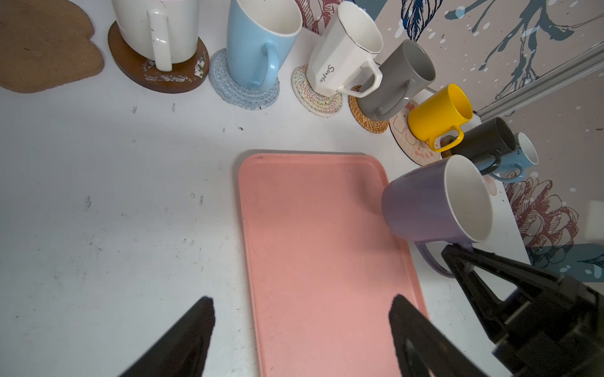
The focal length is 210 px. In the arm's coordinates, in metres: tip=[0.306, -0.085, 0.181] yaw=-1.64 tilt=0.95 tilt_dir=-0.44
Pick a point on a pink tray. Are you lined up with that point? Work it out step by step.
Pink tray: at (330, 266)
Where the gripper would land if it went straight down: (229, 291)
Gap right in the picture ≈ 0.132 m
Gap up in the picture ≈ 0.026 m
Picture right, in the arm's axes = (cos(yaw), sin(yaw)) = (cos(-1.64), sin(-1.64)) = (-0.069, -0.998)
Picture up, in the arm's axes = (-sin(yaw), cos(yaw)) = (0.998, -0.069)
Move = gap right * picture right + gap up * picture up = 0.132 * (-0.069, -0.998) + 0.026 * (0.998, -0.069) = (0.017, -0.134) m
Target = tip + move = (0.306, -0.085) + (0.017, -0.134) = (0.323, -0.219) m
Length of the move = sqrt(0.017^2 + (-0.134)^2) = 0.135 m
Lined up (within 0.02 m)? 0.135 >= 0.02, so no
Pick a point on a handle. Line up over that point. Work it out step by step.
Handle: at (158, 19)
Where the gripper would land if it went straight down: (229, 291)
Gap right in the picture ≈ -0.109 m
Gap up in the picture ≈ 0.228 m
Picture right, in the arm's axes = (cos(yaw), sin(yaw)) = (cos(-1.64), sin(-1.64)) = (-0.069, -0.998)
Picture up, in the arm's axes = (-sin(yaw), cos(yaw)) = (0.998, -0.069)
Move = gap right * picture right + gap up * picture up = -0.109 * (-0.069, -0.998) + 0.228 * (0.998, -0.069) = (0.235, 0.093) m
Target = tip + move = (0.306, -0.085) + (0.235, 0.093) = (0.541, 0.008) m
Length of the move = sqrt(0.235^2 + 0.093^2) = 0.253 m
Lined up before moving (within 0.02 m)? 0.253 >= 0.02, so no
